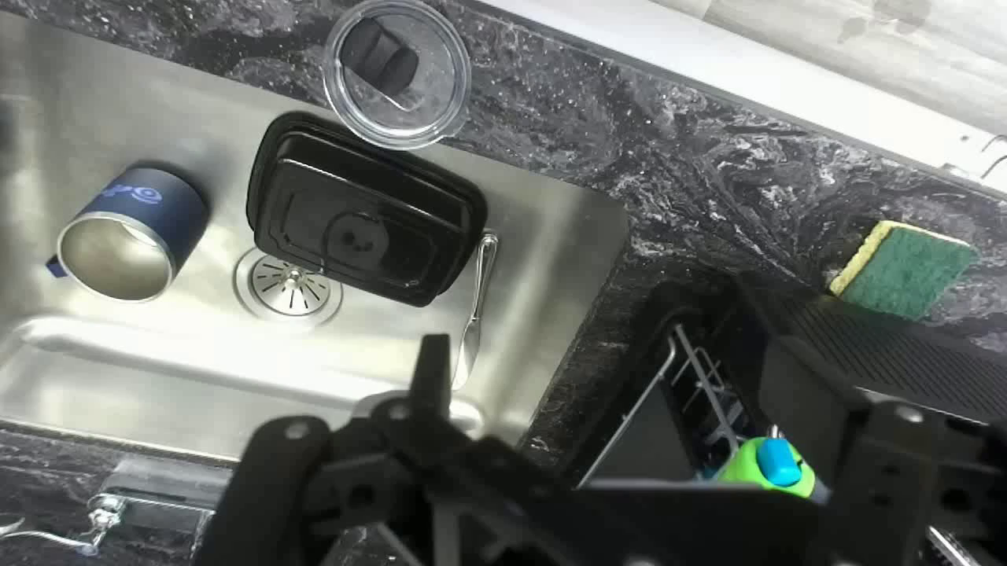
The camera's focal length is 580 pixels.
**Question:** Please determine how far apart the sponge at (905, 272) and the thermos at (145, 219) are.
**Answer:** 645 millimeters.

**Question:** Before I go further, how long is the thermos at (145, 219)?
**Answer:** 130 millimeters.

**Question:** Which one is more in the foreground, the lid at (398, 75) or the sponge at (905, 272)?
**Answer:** The lid.

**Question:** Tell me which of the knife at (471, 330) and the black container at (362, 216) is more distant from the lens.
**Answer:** The knife.

